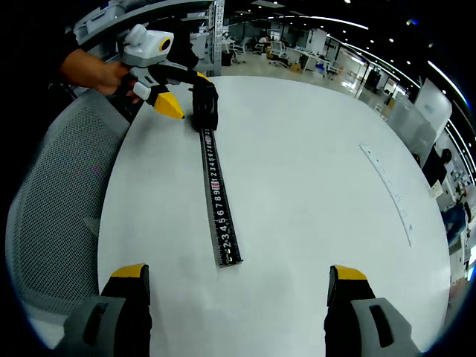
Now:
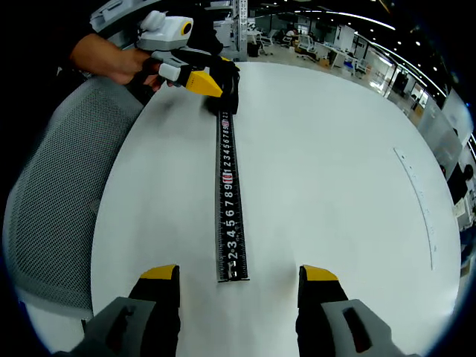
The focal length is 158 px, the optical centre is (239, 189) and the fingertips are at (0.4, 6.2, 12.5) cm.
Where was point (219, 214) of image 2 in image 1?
[212, 214]
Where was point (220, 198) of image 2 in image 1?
[211, 201]
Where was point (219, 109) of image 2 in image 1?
[202, 127]
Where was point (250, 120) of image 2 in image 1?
[229, 133]
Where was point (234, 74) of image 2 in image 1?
[214, 93]
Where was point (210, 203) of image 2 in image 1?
[202, 207]
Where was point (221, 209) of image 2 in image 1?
[213, 210]
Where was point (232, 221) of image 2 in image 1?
[223, 218]
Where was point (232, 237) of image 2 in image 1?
[225, 231]
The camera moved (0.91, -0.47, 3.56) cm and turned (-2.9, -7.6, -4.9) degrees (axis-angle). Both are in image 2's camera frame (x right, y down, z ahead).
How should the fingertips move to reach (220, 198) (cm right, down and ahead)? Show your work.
In image 1: (211, 201)
Lens distortion: too large to triangulate
Depth ≈ 15.5 cm
Right of the camera = (x − centre x) × depth ÷ focal length = (220 − 239) × 15.5 ÷ 158 = -1.9 cm
Down from the camera = (y − centre y) × depth ÷ focal length = (198 − 189) × 15.5 ÷ 158 = 0.9 cm
Offset = (right, down, depth) − fingertips = (-1.9, 0.9, 15.5) − (0.4, 6.2, 12.5) = (-2.3, -5.3, 3.0) cm
Between the fingers? no
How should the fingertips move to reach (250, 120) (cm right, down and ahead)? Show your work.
In image 1: (229, 133)
Lens distortion: small
Corrected for the turn = (229, 133) rotated by (2.9, 7.6, 4.9) degrees = (255, 124)
Parallax in x = 255 − 250 = 5 px, too small to triangulate
Depth ≈ 22.3 cm
Right of the camera ≈ 1.6 cm
Down from the camera ≈ -10.5 cm
Offset = (right, down, depth) − fingertips = (1.6, -10.5, 22.3) − (0.4, 6.2, 12.5) = (1.2, -16.7, 9.8) cm
Between the fingers? no
